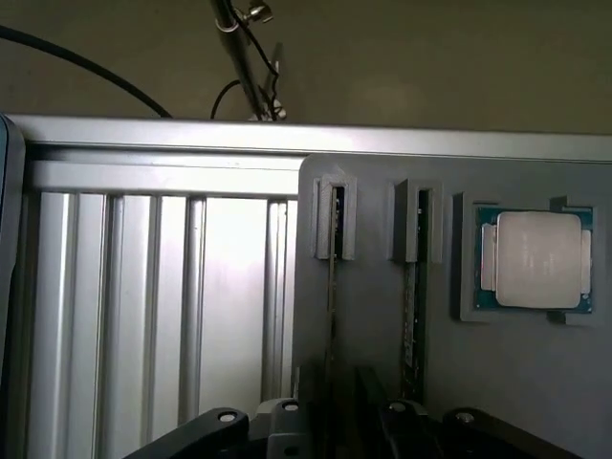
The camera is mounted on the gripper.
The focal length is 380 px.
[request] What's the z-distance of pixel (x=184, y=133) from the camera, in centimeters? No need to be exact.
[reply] Approximately 19 cm
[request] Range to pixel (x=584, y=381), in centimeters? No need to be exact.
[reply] Approximately 17 cm
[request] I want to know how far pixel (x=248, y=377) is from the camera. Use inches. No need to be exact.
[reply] Approximately 7 in
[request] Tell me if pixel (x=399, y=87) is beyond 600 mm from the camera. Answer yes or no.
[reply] Yes
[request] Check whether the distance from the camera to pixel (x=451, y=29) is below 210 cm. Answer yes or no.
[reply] Yes
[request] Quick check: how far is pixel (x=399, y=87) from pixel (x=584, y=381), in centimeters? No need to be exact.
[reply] Approximately 103 cm
